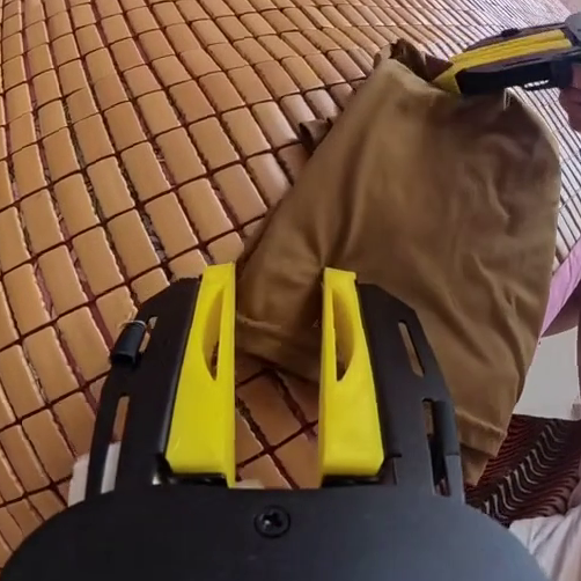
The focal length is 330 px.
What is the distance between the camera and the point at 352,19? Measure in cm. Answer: It's about 24.8 centimeters away.
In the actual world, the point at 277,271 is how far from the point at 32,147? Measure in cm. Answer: Around 17.9 centimeters.
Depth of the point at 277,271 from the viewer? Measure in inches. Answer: Estimated at 6.8 inches.
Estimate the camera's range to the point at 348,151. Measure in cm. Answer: It's 19.4 centimeters away.
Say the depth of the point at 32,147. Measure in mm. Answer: Its depth is about 157 millimeters.
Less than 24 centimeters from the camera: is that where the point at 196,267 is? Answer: Yes.
